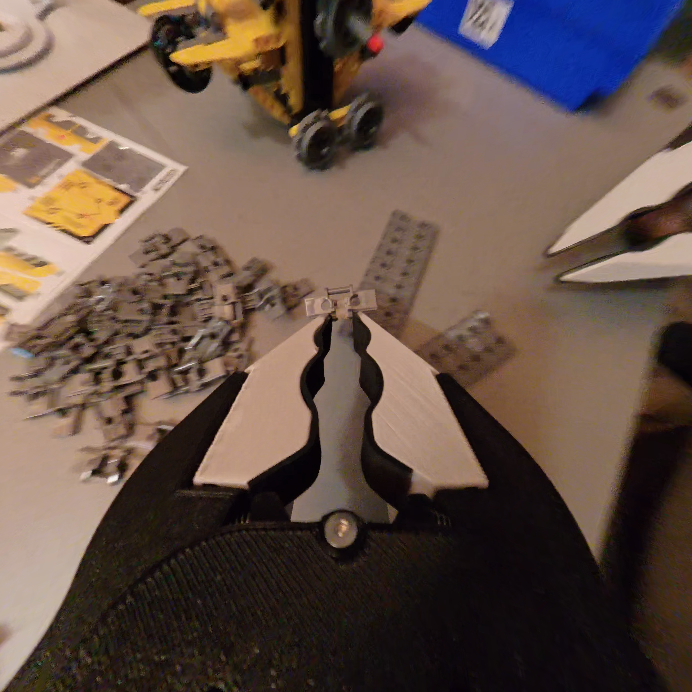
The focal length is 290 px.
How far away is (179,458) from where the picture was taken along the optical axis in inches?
2.69

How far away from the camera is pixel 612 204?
15.7 cm

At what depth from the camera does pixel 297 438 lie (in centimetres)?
7.3

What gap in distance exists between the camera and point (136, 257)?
196 millimetres

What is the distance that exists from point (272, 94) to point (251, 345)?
21.8 cm

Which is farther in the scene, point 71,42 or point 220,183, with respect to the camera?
point 71,42

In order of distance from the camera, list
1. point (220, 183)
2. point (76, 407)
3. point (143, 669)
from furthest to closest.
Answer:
point (220, 183)
point (76, 407)
point (143, 669)

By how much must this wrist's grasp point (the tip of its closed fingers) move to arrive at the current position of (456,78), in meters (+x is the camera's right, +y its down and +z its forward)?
(0.119, -0.274, 0.160)

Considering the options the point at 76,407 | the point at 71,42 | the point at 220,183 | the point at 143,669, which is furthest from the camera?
the point at 71,42

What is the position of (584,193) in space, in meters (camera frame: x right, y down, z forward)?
(0.224, -0.143, 0.273)

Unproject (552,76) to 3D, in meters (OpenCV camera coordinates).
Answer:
(0.212, -0.277, 0.299)

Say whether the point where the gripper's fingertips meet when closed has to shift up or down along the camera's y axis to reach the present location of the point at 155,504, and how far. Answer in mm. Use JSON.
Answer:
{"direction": "down", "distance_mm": 47}

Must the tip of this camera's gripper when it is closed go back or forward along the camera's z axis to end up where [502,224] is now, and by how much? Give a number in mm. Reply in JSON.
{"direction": "forward", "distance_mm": 95}

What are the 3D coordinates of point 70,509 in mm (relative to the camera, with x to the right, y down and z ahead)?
(-138, 82, 145)

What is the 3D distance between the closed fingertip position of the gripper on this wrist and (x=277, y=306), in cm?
5.8

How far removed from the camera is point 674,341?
34.0cm

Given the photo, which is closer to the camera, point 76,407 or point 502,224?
point 76,407

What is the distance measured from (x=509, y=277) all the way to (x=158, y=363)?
25.3cm

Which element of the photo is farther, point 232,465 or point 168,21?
point 168,21

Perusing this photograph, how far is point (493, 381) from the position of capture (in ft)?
0.649

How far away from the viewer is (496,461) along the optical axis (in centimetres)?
6.8

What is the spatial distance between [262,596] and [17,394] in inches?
7.82

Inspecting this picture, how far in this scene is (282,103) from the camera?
0.803 ft

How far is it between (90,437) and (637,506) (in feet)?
1.153

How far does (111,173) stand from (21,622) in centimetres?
27.1

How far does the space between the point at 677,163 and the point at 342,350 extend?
0.200 metres

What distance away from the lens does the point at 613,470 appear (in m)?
0.186
